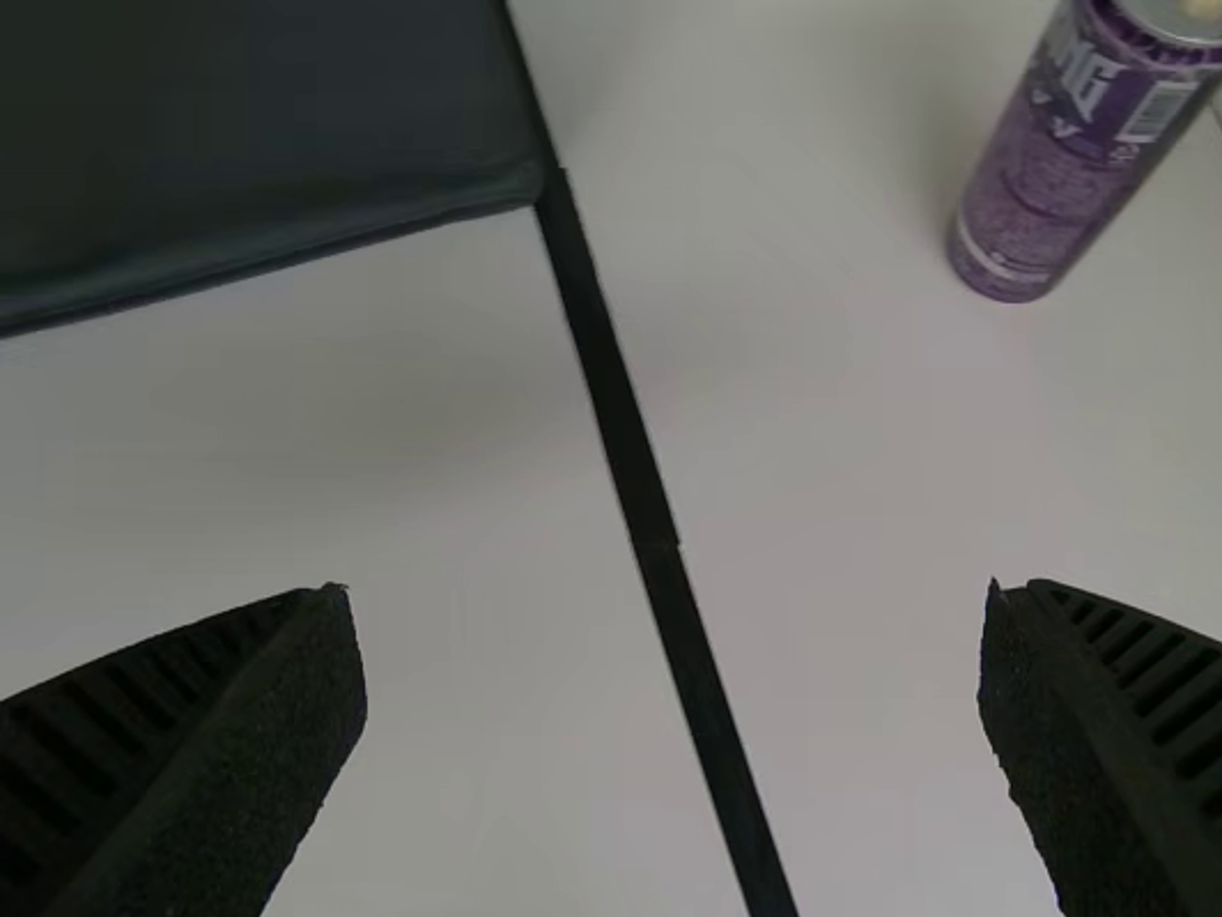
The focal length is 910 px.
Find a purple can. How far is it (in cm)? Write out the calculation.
Location: (1062, 175)
Endpoints: (1026, 65), (1153, 169)
Size in the image = sqrt((1153 - 1026)^2 + (169 - 65)^2) = 164 px
Actual size ≈ 5.6 cm
Distance from the camera = focal length * actual size / size in the image = 910 * 5.6 / 164 = 31.1 cm
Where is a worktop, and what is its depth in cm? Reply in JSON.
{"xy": [807, 435], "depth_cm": 37.7}
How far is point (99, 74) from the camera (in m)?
0.278
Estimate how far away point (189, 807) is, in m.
0.075
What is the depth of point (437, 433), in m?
0.370
